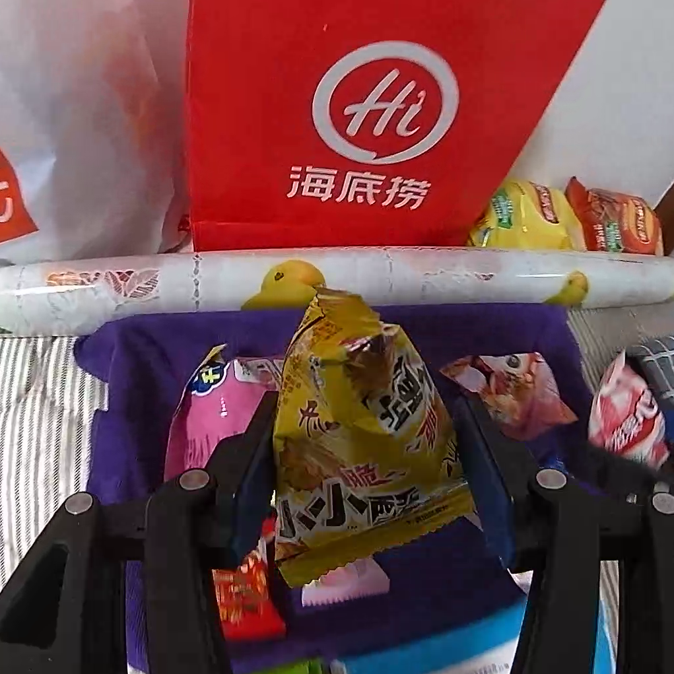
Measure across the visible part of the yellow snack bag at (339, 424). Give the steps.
Physical span ~ 4.2 cm
Endpoints: (274, 451), (434, 386)
Span in the image = sqrt((434 - 274)**2 + (451 - 386)**2) = 173 px
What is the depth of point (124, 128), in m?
0.19
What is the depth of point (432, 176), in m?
0.26
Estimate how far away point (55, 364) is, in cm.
21.7
